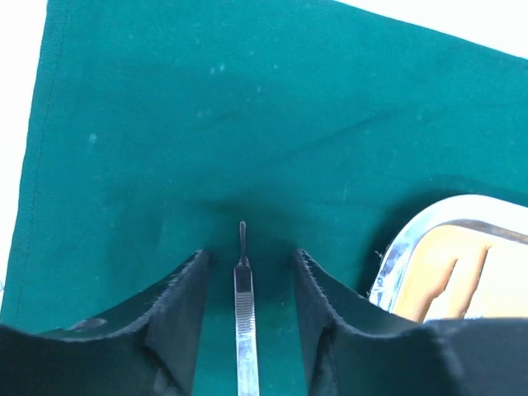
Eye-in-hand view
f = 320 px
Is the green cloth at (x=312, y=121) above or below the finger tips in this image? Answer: above
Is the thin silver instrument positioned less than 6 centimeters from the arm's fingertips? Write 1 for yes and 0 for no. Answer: 1
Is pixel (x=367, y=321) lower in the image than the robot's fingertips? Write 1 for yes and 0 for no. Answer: 1
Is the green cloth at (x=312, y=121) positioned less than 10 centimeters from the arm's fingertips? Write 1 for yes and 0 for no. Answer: 1
